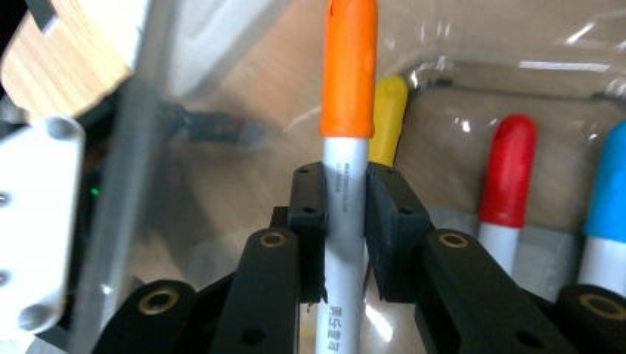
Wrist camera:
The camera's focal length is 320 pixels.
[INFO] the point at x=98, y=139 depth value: 14.5 cm
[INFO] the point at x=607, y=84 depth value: 13.8 cm
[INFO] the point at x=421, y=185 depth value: 16.2 cm
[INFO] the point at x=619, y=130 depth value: 12.0 cm
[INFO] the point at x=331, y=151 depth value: 9.9 cm
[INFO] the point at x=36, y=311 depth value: 8.8 cm
